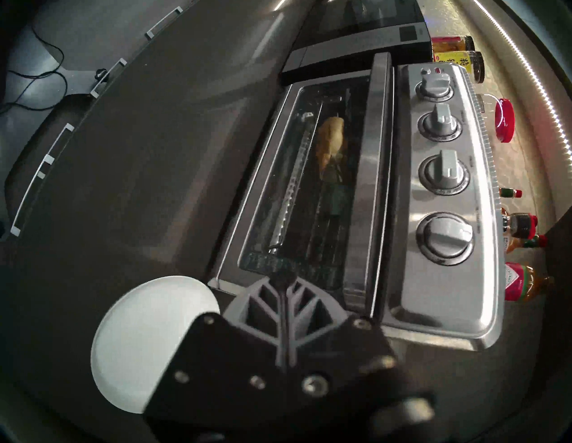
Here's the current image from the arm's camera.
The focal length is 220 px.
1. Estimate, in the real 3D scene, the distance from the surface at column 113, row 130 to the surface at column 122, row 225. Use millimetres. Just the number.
102
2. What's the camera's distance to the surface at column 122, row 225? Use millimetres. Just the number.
217
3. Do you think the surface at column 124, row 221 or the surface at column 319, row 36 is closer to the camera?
surface at column 124, row 221
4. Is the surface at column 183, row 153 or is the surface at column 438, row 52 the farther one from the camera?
surface at column 438, row 52
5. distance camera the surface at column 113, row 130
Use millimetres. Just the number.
199
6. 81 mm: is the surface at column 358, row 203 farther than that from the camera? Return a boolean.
True
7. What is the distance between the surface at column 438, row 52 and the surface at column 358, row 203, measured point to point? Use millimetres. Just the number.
678
